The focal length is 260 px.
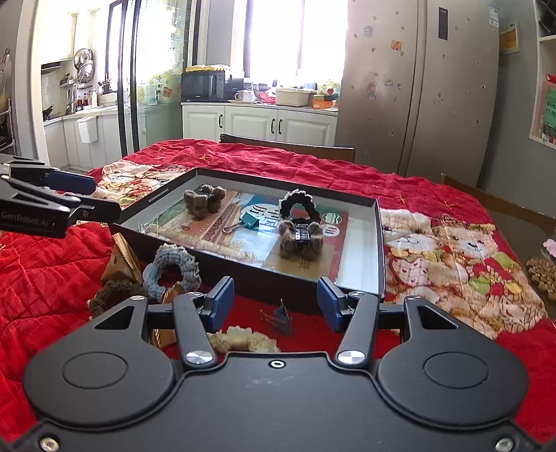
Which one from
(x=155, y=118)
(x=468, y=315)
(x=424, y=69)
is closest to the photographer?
(x=468, y=315)

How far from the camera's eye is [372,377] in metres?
0.048

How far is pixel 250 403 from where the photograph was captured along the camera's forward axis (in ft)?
0.138

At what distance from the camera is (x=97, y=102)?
9.122 feet

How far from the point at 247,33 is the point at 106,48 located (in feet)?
7.702

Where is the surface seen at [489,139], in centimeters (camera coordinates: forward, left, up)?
(109.2, -126.7, 47.4)

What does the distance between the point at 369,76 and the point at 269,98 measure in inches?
37.47

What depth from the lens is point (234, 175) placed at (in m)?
0.436

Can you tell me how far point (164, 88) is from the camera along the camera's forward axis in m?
1.931

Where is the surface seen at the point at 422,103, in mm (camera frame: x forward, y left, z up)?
(1128, -781, 617)

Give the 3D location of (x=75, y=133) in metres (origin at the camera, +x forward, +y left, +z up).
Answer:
(2.446, 2.573, 1.101)

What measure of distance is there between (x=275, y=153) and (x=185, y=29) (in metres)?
2.190

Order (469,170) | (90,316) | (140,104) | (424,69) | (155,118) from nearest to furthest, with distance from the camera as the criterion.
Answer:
1. (90,316)
2. (424,69)
3. (469,170)
4. (140,104)
5. (155,118)

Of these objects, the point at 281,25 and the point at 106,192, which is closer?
the point at 106,192

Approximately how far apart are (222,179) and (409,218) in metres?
0.332

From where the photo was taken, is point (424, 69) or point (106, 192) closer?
point (106, 192)

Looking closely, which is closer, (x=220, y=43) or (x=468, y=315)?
(x=468, y=315)

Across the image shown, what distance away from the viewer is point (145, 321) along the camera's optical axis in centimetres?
7.0

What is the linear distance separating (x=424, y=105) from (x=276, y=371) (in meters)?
1.483

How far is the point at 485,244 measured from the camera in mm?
341

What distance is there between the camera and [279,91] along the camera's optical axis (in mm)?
1794

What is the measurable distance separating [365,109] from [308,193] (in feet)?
3.620

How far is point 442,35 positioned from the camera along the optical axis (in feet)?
2.938
